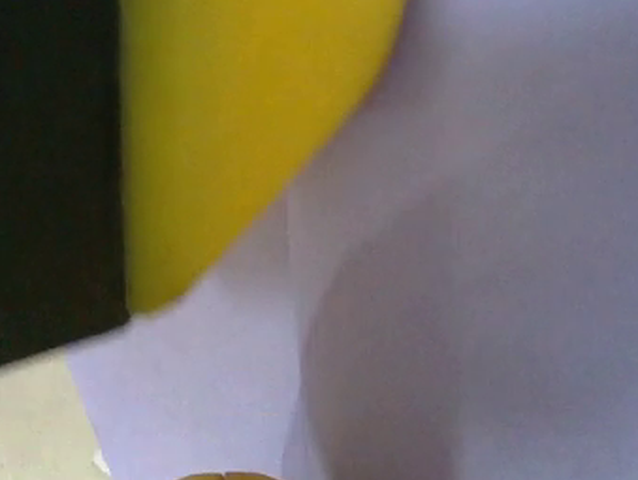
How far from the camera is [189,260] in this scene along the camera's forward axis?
0.060 m

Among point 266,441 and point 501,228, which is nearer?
point 501,228

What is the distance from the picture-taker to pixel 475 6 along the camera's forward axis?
73 millimetres

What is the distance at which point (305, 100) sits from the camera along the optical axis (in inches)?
2.42

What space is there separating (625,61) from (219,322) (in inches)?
2.26

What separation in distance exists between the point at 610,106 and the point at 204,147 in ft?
0.129

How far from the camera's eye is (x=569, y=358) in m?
0.077

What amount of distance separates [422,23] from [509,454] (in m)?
0.046

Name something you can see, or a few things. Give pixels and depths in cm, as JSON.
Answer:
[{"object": "paper", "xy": [561, 255], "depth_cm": 7.5}]

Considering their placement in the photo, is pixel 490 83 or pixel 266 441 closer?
pixel 490 83

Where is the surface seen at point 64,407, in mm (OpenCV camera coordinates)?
(-43, 29, 122)

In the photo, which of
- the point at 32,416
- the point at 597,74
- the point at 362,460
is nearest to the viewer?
the point at 597,74

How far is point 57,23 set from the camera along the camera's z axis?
4.0cm

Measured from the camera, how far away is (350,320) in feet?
0.285

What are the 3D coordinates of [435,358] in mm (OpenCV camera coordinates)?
(12, 13, 83)

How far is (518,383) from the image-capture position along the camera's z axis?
79mm

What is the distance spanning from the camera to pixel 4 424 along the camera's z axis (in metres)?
0.131
